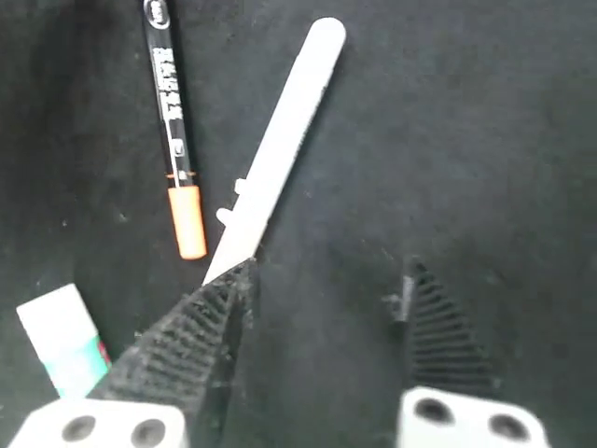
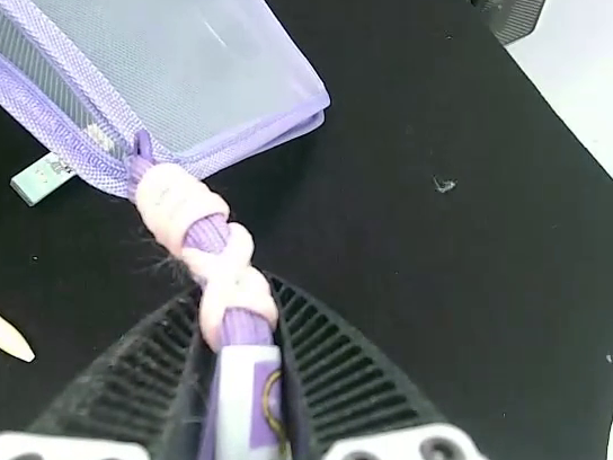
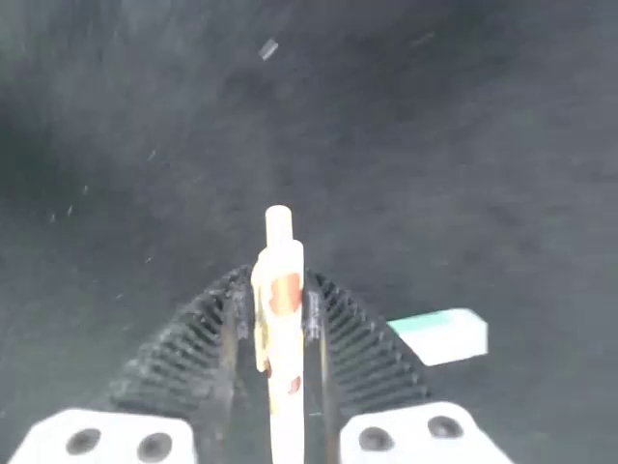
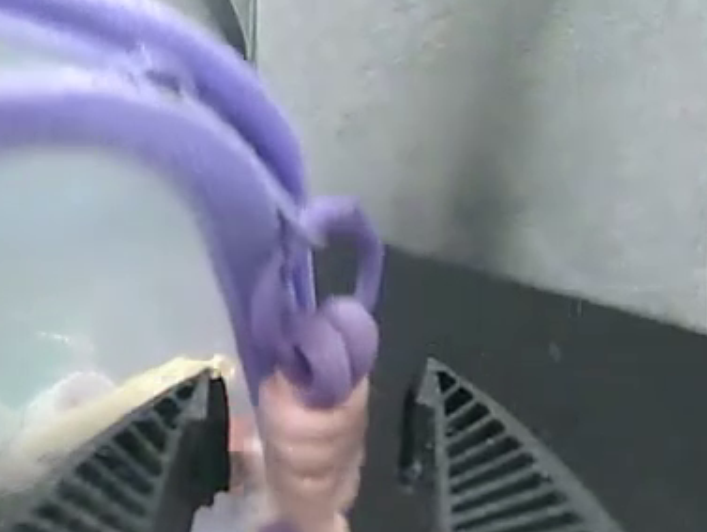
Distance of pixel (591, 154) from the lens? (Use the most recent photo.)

504mm

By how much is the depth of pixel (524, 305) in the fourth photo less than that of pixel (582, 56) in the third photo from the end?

549mm

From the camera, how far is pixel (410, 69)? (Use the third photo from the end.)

418mm

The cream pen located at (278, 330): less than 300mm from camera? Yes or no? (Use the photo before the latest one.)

yes

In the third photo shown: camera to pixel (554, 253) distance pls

209mm

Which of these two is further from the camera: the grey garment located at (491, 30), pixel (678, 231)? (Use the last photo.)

pixel (678, 231)

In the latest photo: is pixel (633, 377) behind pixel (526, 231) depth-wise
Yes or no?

no

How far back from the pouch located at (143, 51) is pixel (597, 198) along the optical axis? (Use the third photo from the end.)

211mm

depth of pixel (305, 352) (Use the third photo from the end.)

104mm

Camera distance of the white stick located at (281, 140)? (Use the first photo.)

148mm

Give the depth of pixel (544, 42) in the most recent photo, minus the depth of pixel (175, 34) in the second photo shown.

142mm

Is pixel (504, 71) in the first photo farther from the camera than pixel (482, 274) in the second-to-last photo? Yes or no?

no

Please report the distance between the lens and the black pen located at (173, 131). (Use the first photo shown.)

154mm

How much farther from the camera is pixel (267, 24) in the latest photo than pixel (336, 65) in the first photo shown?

341mm

